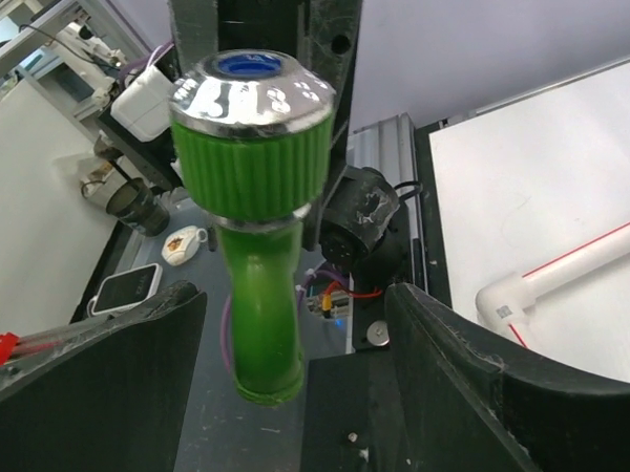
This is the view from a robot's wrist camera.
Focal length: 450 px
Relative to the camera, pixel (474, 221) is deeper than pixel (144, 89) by 0.104m.
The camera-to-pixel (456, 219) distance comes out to 0.536m.
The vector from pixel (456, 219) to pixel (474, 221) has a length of 0.022m.
